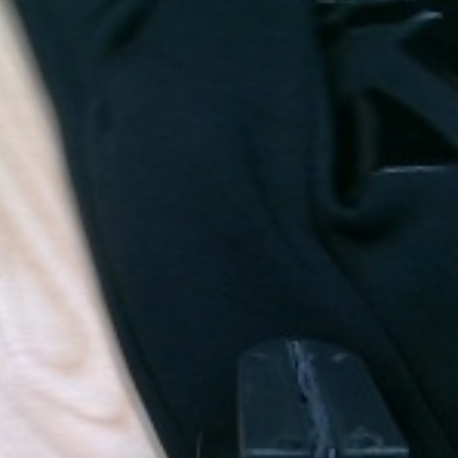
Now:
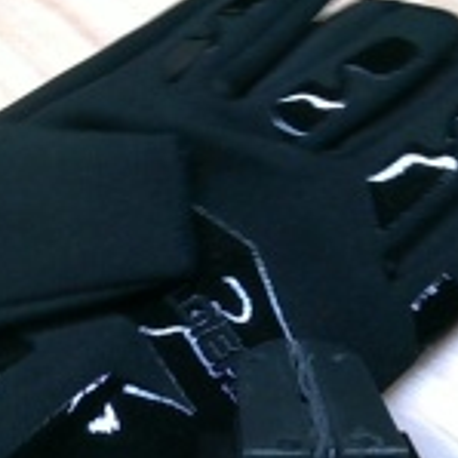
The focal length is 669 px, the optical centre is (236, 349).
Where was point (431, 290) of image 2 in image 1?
moved
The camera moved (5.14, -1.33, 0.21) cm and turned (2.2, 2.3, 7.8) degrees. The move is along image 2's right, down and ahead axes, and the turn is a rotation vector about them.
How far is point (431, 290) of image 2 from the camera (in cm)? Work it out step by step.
Same point in image 1: it moved, so can't triangulate
Depth by eye ≈ 11.5 cm
